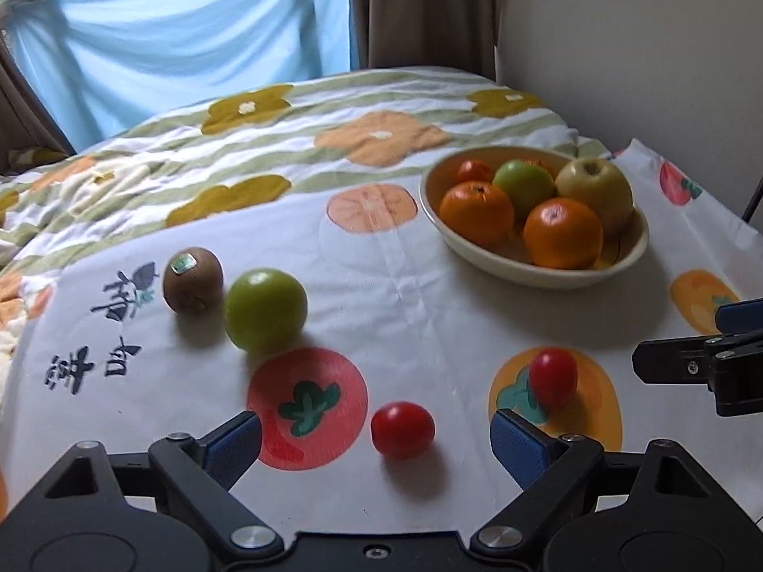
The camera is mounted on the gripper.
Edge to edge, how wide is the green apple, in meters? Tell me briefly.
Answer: Close to 0.053m.
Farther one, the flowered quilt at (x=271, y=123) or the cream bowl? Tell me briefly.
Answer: The flowered quilt is farther.
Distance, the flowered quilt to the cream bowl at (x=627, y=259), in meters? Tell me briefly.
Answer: They're about 0.956m apart.
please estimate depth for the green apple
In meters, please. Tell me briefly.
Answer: About 0.245m from the camera.
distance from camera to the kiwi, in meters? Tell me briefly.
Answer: Around 0.279m.
